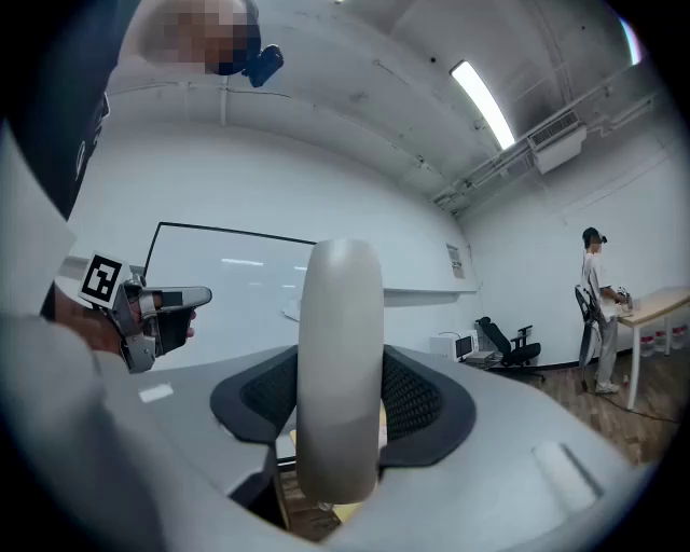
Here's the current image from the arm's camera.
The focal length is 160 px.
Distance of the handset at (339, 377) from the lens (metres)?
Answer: 0.08 meters
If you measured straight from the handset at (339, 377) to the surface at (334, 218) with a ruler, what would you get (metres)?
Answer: 1.43 meters
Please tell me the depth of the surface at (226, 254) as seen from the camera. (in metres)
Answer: 0.79 meters
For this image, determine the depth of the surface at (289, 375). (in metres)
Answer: 0.08 meters
